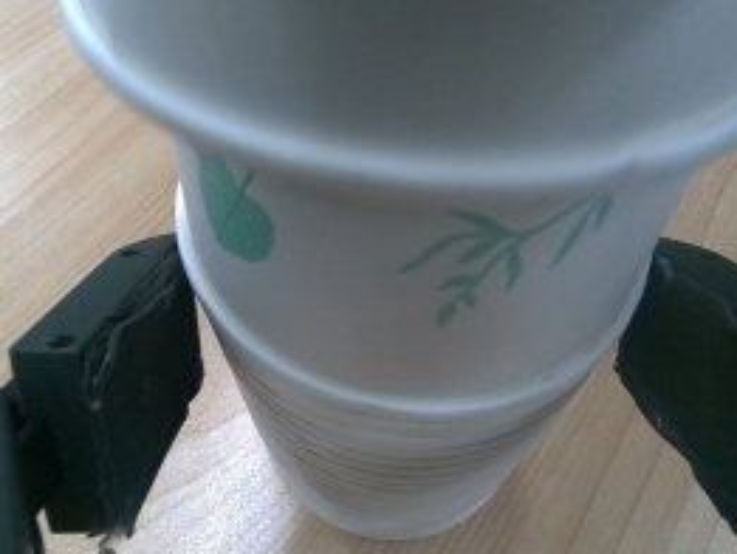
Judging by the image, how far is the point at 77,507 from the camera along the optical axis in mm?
74

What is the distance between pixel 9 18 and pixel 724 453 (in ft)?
1.015

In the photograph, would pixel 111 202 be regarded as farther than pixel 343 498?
Yes

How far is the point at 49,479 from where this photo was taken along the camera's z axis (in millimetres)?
71

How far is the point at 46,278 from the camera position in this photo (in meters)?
0.199

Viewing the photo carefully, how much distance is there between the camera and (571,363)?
6.9 cm

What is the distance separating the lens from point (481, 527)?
16.1 centimetres

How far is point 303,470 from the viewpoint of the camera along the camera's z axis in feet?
0.359

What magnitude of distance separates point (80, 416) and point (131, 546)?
105 millimetres

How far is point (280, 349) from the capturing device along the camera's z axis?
6.8 cm

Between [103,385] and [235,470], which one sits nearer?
[103,385]

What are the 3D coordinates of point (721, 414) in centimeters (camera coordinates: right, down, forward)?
(4.6, 1.8, 7.9)

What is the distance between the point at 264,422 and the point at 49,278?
0.135 metres

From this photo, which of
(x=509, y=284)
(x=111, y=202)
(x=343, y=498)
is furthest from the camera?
(x=111, y=202)

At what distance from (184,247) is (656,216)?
2.10 inches

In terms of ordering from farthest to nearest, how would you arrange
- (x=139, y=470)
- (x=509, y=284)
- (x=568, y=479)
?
(x=568, y=479)
(x=139, y=470)
(x=509, y=284)

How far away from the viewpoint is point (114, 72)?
0.148 ft

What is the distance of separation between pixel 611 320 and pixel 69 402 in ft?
0.206

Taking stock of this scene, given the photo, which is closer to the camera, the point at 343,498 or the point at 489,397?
the point at 489,397

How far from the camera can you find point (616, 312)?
0.069 m

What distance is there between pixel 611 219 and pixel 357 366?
0.095 feet

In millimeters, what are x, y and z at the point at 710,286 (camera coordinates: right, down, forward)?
(46, 1, 81)

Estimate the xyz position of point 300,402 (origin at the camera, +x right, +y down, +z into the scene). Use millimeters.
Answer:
(-8, 15, 74)
